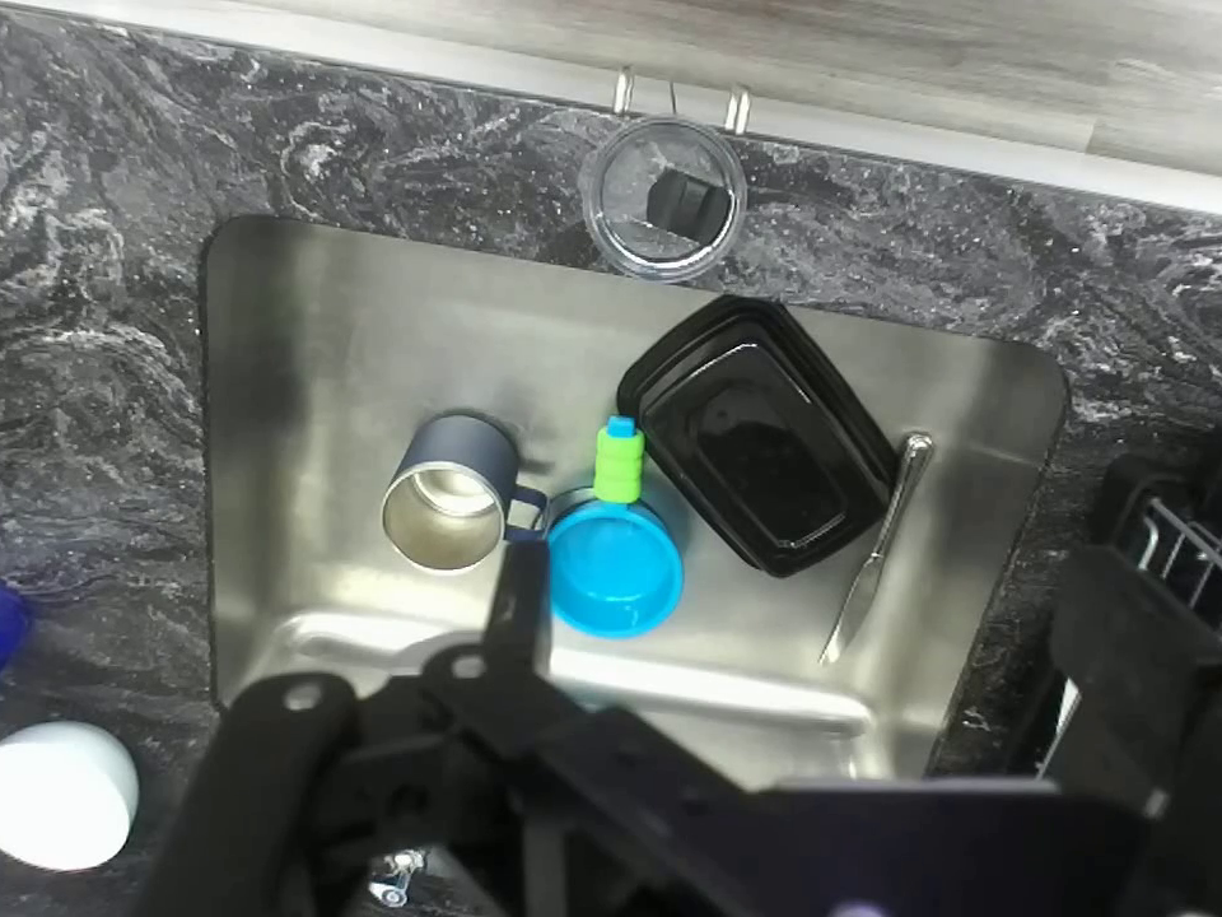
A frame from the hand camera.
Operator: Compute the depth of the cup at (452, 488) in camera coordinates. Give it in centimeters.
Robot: It's roughly 72.8 cm from the lens.
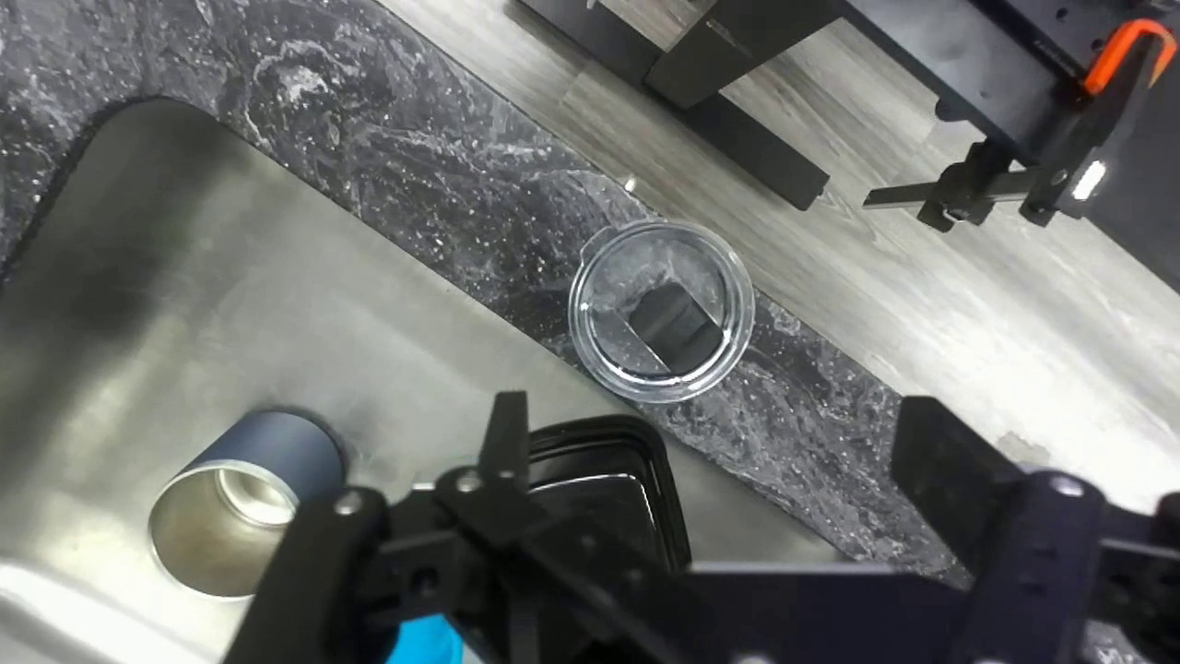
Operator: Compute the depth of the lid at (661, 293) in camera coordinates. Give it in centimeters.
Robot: It's roughly 32.4 cm from the lens.
